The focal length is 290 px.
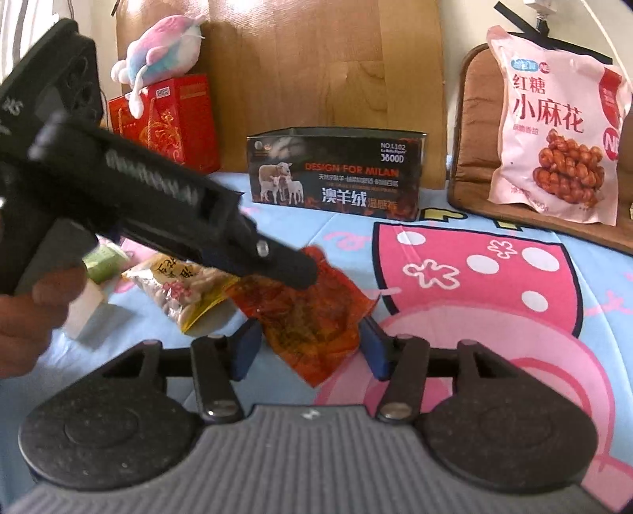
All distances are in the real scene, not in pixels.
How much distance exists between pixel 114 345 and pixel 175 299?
0.055 meters

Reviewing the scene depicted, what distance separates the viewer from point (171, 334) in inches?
6.48

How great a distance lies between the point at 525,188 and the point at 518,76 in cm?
13.8

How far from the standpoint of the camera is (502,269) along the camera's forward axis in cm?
19.5

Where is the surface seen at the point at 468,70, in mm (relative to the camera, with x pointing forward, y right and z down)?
(309, 224, -255)

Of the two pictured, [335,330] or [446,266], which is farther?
[446,266]

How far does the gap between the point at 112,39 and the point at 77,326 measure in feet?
2.580

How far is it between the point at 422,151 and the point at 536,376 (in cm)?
21.8

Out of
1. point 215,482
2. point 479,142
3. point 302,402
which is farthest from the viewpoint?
point 479,142

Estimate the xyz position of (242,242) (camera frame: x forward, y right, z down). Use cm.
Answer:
(10.5, -2.4, -0.4)

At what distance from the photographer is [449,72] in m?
0.329

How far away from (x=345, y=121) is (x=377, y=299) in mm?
349

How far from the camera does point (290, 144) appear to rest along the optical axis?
299mm

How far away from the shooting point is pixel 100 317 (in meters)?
0.178

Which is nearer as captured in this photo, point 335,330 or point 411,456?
point 411,456

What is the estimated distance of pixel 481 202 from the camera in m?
0.310

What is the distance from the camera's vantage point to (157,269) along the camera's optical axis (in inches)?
7.58

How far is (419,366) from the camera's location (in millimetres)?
73

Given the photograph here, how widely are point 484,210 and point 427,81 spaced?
0.208 m

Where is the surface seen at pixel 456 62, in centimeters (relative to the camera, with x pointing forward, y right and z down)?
(31.6, 21.2, -27.2)

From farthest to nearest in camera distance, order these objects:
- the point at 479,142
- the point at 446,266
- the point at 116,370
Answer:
the point at 479,142 → the point at 446,266 → the point at 116,370

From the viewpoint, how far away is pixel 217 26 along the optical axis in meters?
0.405

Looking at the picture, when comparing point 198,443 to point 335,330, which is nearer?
point 198,443
